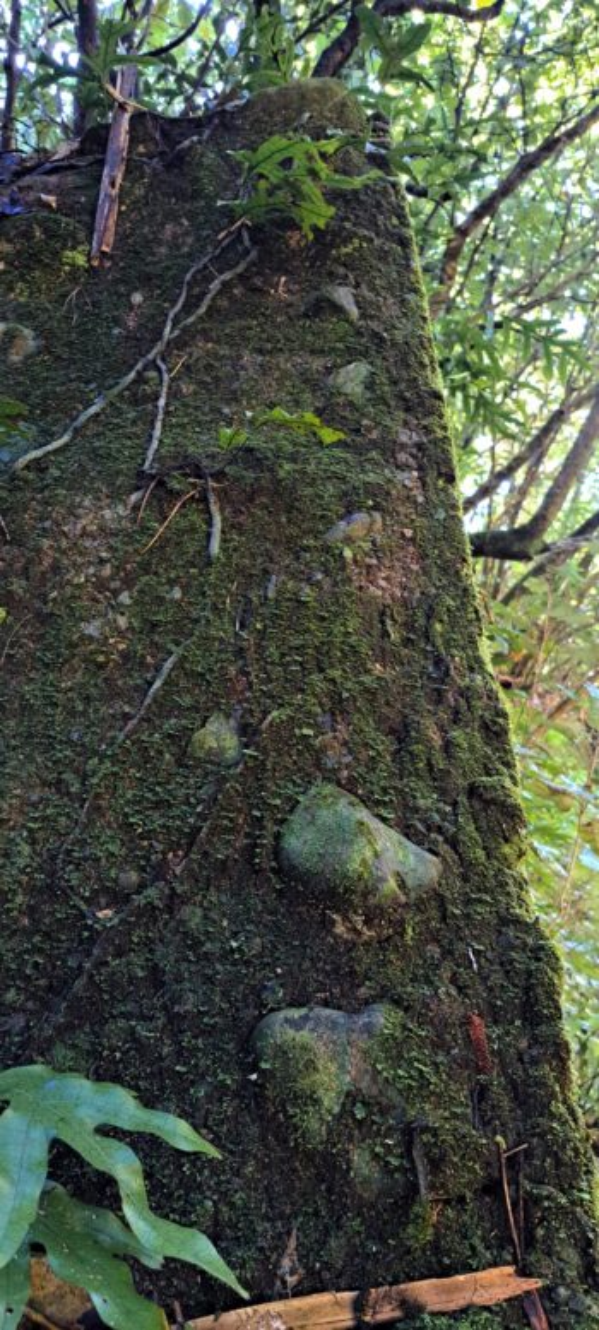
Could you estimate how far the embedded stone in concrete at 351,855 is from the camera in inches? Answer in a sentence.
Answer: In camera coordinates, the embedded stone in concrete at 351,855 has a depth of 40.7 inches.
What's the z-distance of the wooden stick at 113,170 from the camera in inches? Answer in a sentence.
Answer: From the viewpoint of this photo, the wooden stick at 113,170 is 64.6 inches away.
need distance the embedded stone in concrete at 351,855 to the point at 252,661
Answer in inches. Answer in a sentence.
Answer: The Euclidean distance from the embedded stone in concrete at 351,855 to the point at 252,661 measures 10.4 inches.
What is the Euclidean distance between the tree leaf at 139,1207 and the point at 187,872 in inches? Answer in a sentence.
Answer: From the tree leaf at 139,1207 to the point at 187,872 it is 12.7 inches.
